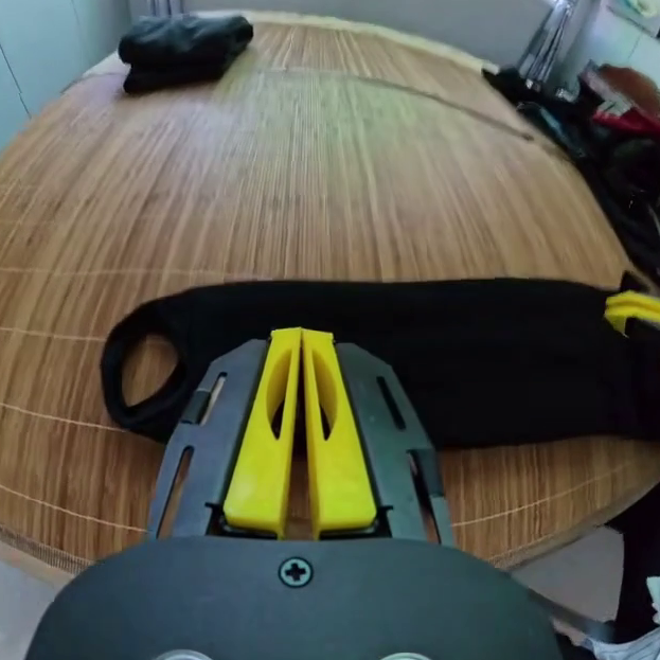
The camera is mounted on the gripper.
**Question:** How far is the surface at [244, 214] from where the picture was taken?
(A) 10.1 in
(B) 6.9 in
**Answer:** A

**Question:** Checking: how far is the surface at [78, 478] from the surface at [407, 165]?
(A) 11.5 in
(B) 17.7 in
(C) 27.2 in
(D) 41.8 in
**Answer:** B

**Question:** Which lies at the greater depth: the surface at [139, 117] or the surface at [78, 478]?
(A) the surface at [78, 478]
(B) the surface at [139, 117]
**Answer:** B

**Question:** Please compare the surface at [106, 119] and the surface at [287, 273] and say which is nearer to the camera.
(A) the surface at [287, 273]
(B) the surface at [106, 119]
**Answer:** A

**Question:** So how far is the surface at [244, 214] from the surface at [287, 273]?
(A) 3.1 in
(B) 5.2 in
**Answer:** A

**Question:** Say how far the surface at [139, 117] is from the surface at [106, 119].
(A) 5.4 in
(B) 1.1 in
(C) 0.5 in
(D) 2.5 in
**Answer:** D

